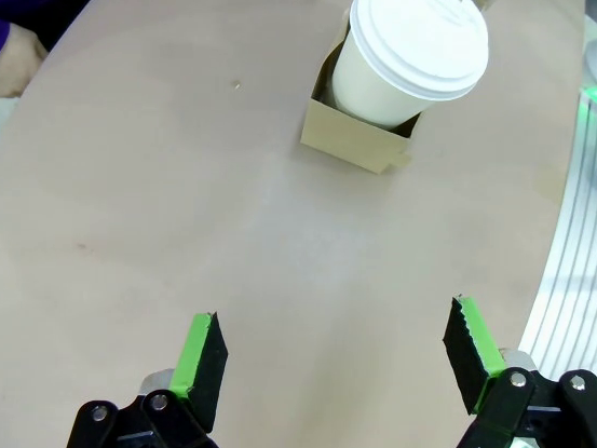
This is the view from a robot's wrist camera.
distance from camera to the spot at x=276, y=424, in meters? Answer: The z-distance from the camera to the spot at x=276, y=424 is 0.319 m.
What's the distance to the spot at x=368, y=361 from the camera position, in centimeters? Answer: Looking through the camera, the spot at x=368, y=361 is about 33.5 cm away.
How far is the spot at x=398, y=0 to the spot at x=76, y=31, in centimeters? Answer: The distance from the spot at x=398, y=0 to the spot at x=76, y=31 is 37.5 cm.
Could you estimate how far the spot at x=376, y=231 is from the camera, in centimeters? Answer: From the viewpoint of this photo, the spot at x=376, y=231 is 35.6 cm away.
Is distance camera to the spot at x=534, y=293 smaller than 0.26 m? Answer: No.
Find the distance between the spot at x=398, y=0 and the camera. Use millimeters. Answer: The depth of the spot at x=398, y=0 is 191 mm.
